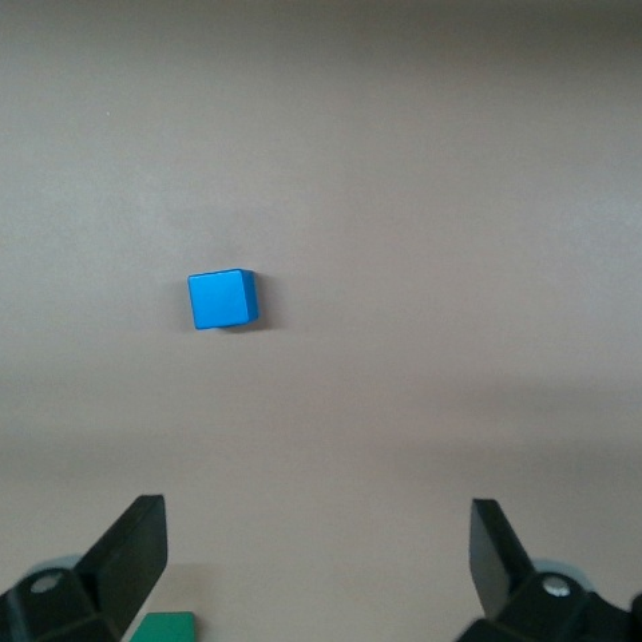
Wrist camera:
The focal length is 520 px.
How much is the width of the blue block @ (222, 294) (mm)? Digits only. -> 56
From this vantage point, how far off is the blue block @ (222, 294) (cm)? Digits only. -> 45.6
